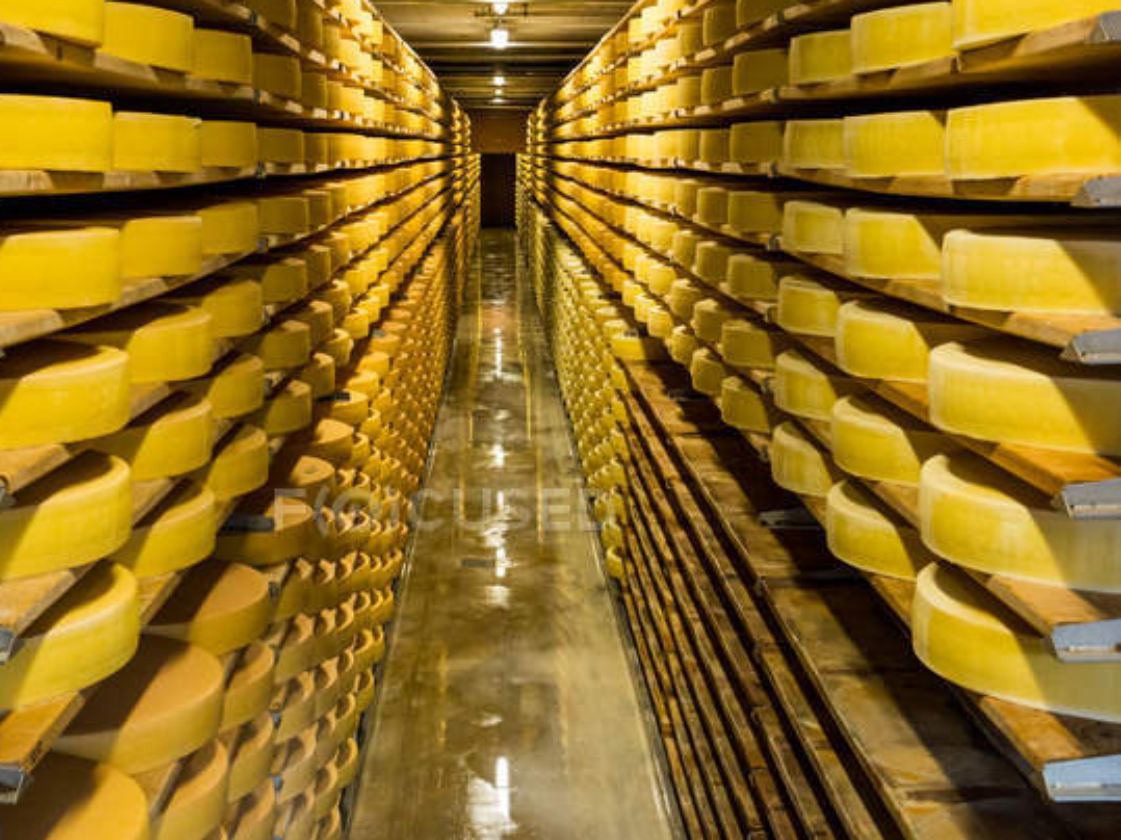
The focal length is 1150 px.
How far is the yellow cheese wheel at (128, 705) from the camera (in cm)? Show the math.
Edges: (209, 652), (106, 764)
Physical size ~ 33.1 cm
Size in pixels = sqrt((209 - 106)**2 + (764 - 652)**2) = 152 px
Depth = focal length * physical size / size in pixels = 1150 * 33.1 / 152 = 250.4 cm
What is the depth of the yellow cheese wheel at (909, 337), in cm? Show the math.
Edges: (841, 305), (984, 335)
Physical size ~ 32.8 cm
Size in pixels = sqrt((984 - 841)**2 + (335 - 305)**2) = 146 px
Depth = focal length * physical size / size in pixels = 1150 * 32.8 / 146 = 258.4 cm
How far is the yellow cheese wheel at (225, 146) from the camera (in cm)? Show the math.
Edges: (200, 144), (258, 144)
Physical size ~ 16.2 cm
Size in pixels = 258 - 200 = 58 px
Depth = focal length * physical size / size in pixels = 1150 * 16.2 / 58 = 321.2 cm
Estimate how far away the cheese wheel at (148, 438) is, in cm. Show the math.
Edges: (112, 455), (205, 400)
Physical size ~ 25.1 cm
Size in pixels = sqrt((205 - 112)**2 + (455 - 400)**2) = 108 px
Depth = focal length * physical size / size in pixels = 1150 * 25.1 / 108 = 267.3 cm
